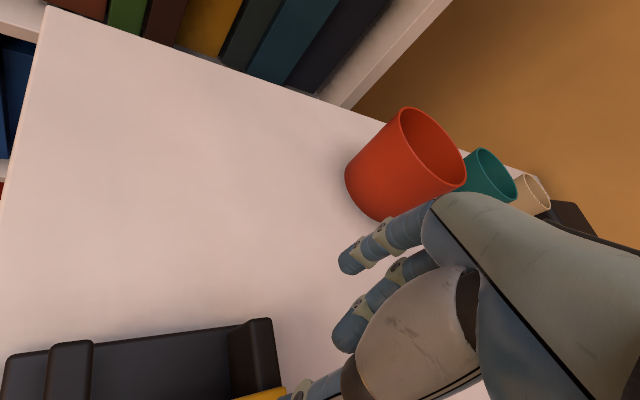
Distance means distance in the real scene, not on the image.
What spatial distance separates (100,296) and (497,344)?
20.2 centimetres

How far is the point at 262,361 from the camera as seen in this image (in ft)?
0.57

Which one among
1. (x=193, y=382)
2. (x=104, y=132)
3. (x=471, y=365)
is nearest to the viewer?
(x=471, y=365)

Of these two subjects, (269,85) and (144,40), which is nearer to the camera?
(144,40)

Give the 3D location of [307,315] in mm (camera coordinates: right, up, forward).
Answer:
(-10, -89, 256)

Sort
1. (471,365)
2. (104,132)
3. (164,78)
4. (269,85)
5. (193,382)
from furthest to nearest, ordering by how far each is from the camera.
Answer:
(269,85) > (164,78) > (104,132) > (193,382) > (471,365)

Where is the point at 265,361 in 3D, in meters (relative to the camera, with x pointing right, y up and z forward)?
(-0.029, -0.085, 0.175)

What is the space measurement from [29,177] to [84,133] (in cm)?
4.6

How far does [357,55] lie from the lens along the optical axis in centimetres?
54.7

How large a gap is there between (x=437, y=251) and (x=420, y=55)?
3.970ft

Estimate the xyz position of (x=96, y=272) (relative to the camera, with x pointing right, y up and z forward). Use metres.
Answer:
(-0.128, -0.042, 0.190)

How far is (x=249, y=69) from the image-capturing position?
51.8 cm

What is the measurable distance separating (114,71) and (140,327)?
0.656ft

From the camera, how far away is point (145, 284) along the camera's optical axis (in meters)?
0.20

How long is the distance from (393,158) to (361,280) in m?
0.12

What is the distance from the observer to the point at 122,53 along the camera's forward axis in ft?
0.91

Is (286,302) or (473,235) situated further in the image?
(286,302)

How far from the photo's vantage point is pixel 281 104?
14.51 inches

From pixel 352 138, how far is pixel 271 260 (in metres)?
0.22

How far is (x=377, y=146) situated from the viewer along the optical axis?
1.068ft

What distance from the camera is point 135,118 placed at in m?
0.25

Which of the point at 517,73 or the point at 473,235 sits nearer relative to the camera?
the point at 473,235

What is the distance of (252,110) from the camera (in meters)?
0.34
